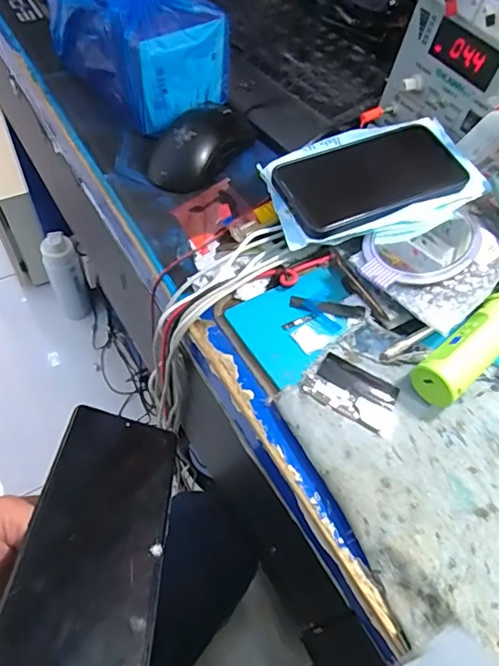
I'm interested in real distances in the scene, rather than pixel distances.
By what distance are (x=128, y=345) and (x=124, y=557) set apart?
103.0 cm

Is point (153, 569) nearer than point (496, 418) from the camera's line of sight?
Yes

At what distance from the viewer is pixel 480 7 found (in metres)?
0.404

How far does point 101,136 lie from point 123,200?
0.112 meters

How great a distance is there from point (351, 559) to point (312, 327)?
0.168m

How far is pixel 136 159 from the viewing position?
0.506m

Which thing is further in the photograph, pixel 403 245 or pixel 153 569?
pixel 403 245

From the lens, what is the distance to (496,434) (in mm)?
354

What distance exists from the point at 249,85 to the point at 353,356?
1.108 ft

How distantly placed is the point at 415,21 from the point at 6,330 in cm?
126.2

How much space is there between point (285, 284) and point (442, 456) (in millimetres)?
177

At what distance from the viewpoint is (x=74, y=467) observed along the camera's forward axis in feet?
0.992

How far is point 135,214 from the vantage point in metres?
0.454

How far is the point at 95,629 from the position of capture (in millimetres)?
234

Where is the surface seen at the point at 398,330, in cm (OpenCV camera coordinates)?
(11.9, -0.2, 39.4)

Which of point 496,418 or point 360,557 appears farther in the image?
point 496,418

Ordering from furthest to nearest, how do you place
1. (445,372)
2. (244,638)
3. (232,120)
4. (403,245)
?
(244,638)
(403,245)
(232,120)
(445,372)

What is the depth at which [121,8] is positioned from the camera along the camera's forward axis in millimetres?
453

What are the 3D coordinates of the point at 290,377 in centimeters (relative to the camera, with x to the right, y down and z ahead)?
(3.0, 3.2, 36.3)

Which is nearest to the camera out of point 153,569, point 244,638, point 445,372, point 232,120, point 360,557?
point 153,569

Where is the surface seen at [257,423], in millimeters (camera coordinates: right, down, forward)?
(5, 64, 351)

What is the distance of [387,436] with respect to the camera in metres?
0.342

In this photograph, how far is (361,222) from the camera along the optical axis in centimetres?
40.1
